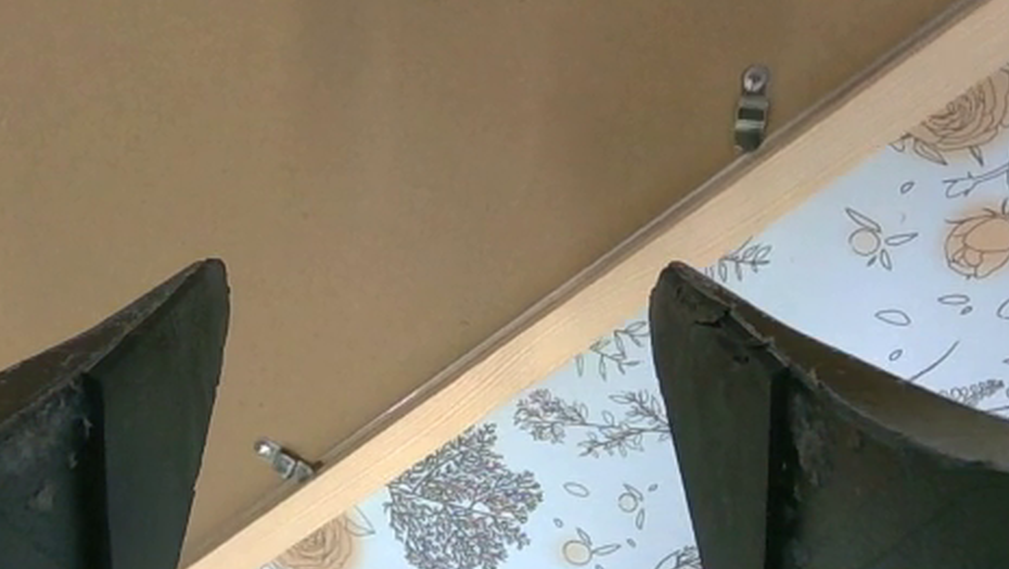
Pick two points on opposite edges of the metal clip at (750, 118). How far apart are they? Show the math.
Real size ≈ 2.4 cm
Opposite edges: (746, 151), (759, 65)
Apparent size = √((759 − 746)² + (151 − 65)²) = 87 px
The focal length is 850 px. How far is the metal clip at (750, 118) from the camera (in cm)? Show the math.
Distance from the camera = focal length × real size ÷ apparent size = 850 × 2.4 ÷ 87 = 23.4 cm
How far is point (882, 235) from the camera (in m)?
0.237
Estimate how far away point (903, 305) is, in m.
0.239
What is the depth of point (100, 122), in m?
0.298
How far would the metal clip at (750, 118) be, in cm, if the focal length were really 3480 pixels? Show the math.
Distance from the camera = focal length × real size ÷ apparent size = 3480 × 2.4 ÷ 87 = 96.0 cm
